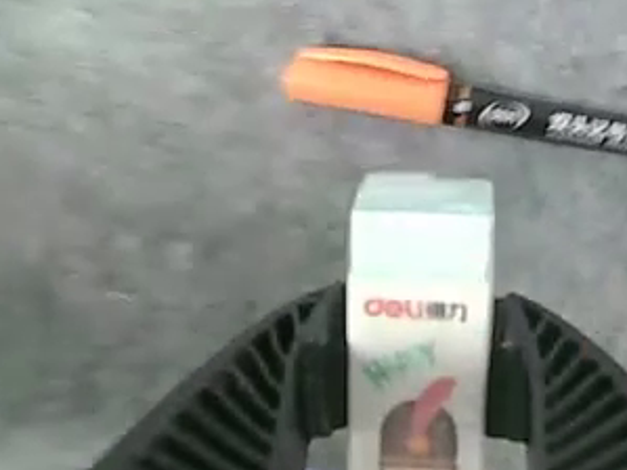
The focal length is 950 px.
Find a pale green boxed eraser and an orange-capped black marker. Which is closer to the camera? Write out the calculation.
Pale green boxed eraser: at (422, 271), depth ≈ 12.5 cm
Orange-capped black marker: at (556, 126), depth ≈ 23.7 cm
Comparison: 12.5 < 23.7
Closer to the camera: pale green boxed eraser
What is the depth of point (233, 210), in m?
0.25
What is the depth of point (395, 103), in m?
0.23
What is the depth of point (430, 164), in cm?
24.2
